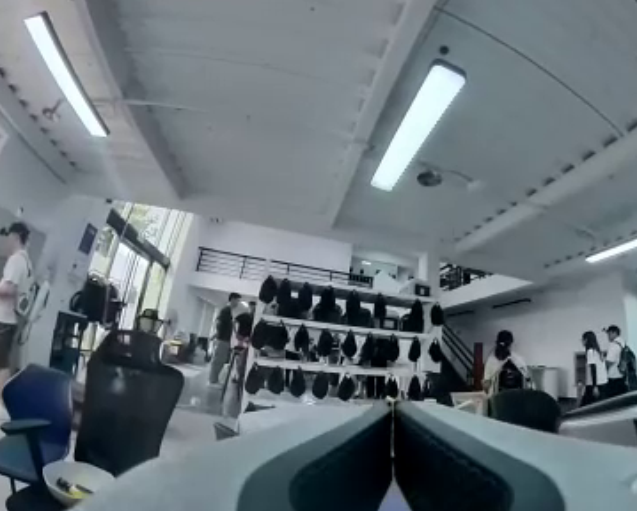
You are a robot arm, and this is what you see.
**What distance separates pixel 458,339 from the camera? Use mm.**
It's roughly 6232 millimetres from the lens.

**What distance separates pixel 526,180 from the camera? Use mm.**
It's roughly 2060 millimetres from the lens.

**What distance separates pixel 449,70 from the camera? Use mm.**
It's roughly 1089 millimetres from the lens.

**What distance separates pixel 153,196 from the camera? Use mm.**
It's roughly 3387 millimetres from the lens.

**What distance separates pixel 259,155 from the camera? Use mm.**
It's roughly 2653 millimetres from the lens.

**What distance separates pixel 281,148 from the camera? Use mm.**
It's roughly 2506 millimetres from the lens.

